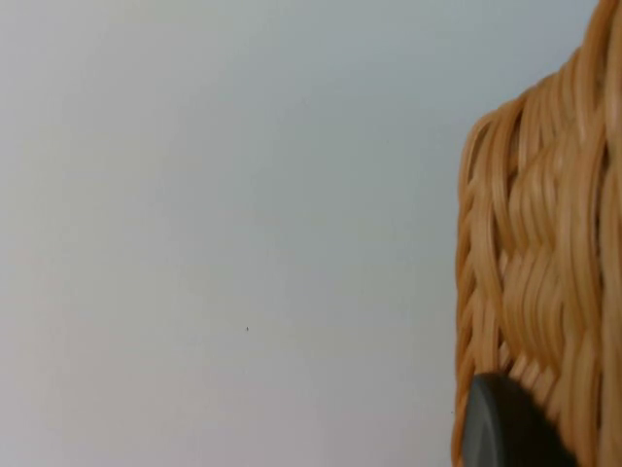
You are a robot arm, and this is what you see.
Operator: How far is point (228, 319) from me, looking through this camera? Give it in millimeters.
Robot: 241 mm
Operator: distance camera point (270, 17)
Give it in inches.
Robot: 10.7 in
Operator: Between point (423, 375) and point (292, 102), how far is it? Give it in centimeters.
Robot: 13.6 cm
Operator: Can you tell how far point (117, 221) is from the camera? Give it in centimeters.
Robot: 22.9 cm
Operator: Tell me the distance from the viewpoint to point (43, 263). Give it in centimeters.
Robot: 21.6 cm
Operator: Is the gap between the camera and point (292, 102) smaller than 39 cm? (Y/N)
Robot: Y
